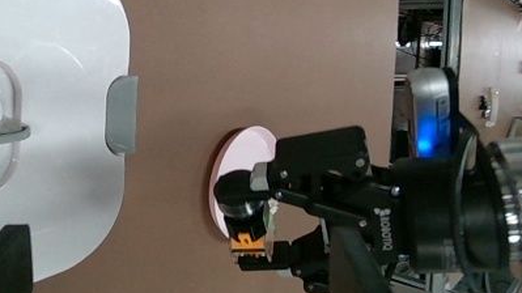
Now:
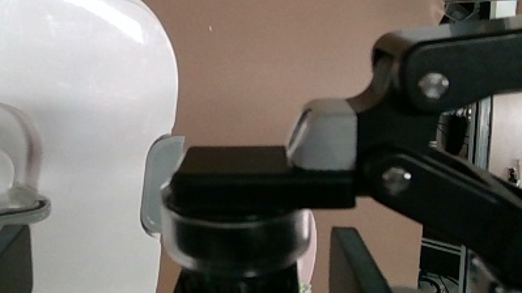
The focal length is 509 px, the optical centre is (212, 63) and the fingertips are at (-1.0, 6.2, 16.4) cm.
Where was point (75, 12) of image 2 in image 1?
out of view
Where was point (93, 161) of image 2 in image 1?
[63, 98]
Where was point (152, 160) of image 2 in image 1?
[111, 96]
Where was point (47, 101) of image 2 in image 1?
[22, 54]
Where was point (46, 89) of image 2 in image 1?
[21, 45]
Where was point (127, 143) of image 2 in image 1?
[90, 83]
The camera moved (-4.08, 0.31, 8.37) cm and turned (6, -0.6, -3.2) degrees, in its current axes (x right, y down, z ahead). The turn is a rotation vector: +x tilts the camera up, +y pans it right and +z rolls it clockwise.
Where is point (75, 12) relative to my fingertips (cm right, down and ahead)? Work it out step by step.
Match in image 1: out of view, so can't triangulate
Estimated depth: about 27.4 cm
Right of the camera = (x - centre x) * depth / focal length = (75 - 212) * 27.4 / 509 = -7.4 cm
Down from the camera = (y - centre y) * depth / focal length = (12 - 63) * 27.4 / 509 = -2.7 cm
Offset = (right, down, depth) - fingertips = (-7.4, -2.7, 27.4) - (-1.0, 6.2, 16.4) = (-6.4, -8.9, 11.0) cm
Is that point where the fingertips would close? no
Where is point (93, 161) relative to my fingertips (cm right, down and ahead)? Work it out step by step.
Match in image 1: (63, 98)
Lens distortion: small
Corrected for the turn = (63, 98) rotated by (-6, 0.6, 3.2) degrees = (64, 144)
Shift in x = 64 - 93 = -29 px
Pixels from centre = 64 - 212 = -148 px
Depth = (focal length * move right - pixels from centre * move ahead) / shift = (509 * (-4.08) - (-148) * 8.37) / (-29) = (-2076.72 - (-1238.76)) / (-29) = -837.96 / (-29) = 28.9 cm
Right of the camera = (x - centre x) * depth / focal length = (93 - 212) * 28.9 / 509 = -6.8 cm
Down from the camera = (y - centre y) * depth / focal length = (161 - 63) * 28.9 / 509 = 5.6 cm
Offset = (right, down, depth) - fingertips = (-6.8, 5.6, 28.9) - (-1.0, 6.2, 16.4) = (-5.8, -0.6, 12.5) cm
Is that point where the fingertips would close? no
